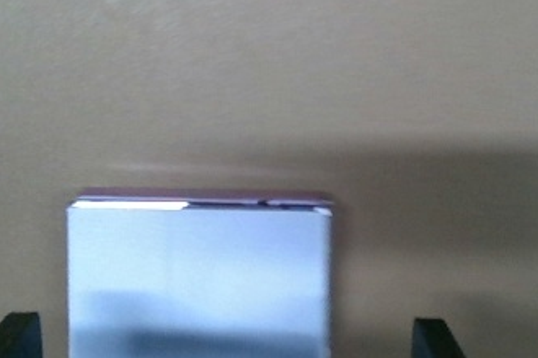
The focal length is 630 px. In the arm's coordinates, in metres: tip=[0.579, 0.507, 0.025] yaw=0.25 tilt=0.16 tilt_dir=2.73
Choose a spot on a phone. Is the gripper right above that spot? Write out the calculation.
Phone: pixel (199, 337)
Going straight down, the gripper lands at: (243, 310)
Gap right in the image ≈ -0.013 m
Gap up in the image ≈ -0.008 m
Image right, in the arm's axes = (cos(yaw), sin(yaw)) = (cos(0.25), sin(0.25)) = (0.969, 0.247)
Image up, in the arm's axes = (-sin(yaw), cos(yaw)) = (-0.247, 0.969)
Move = gap right × image right + gap up × image up = -0.013 × (0.969, 0.247) + (-0.008) × (-0.247, 0.969) = (-0.011, -0.011) m
Goal = tip + move = (0.579, 0.507) + (-0.011, -0.011) = (0.568, 0.496) m
Length of the move = √((-0.011)² + (-0.011)²) = 0.016 m
Lined up (within 0.02 m)? 0.016 < 0.02, so yes
